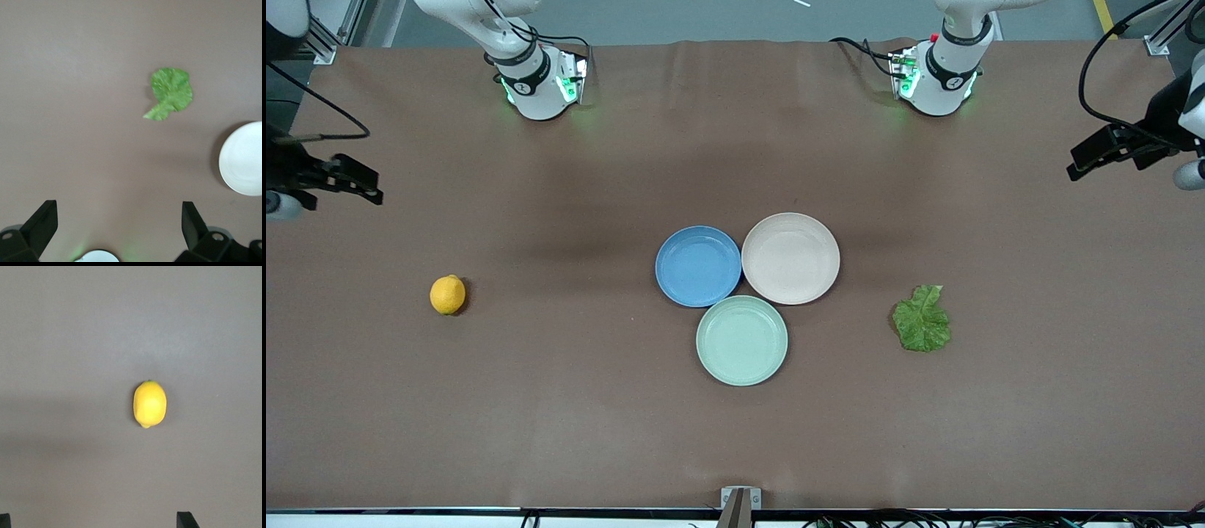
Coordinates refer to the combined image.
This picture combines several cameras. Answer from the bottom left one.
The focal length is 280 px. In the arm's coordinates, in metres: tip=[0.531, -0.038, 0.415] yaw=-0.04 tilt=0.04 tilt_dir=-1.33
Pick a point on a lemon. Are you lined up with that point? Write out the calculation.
Lemon: at (150, 404)
Where the gripper would land: (102, 412)
Offset right in the image: about 0.087 m
Offset up in the image: about 0.025 m
Image right, in the arm's axes = (cos(yaw), sin(yaw)) = (cos(-0.04), sin(-0.04)) = (0.999, -0.040)
Image up, in the arm's axes = (-sin(yaw), cos(yaw)) = (0.040, 0.999)
Move = offset right * image right + offset up * image up = 0.087 * (0.999, -0.040) + 0.025 * (0.040, 0.999) = (0.088, 0.021) m
New position = tip + move = (0.531, -0.038) + (0.088, 0.021) = (0.619, -0.017) m
Length of the move = sqrt(0.088^2 + 0.021^2) = 0.090 m
Lined up (within 0.02 m)? 0.090 >= 0.02, so no
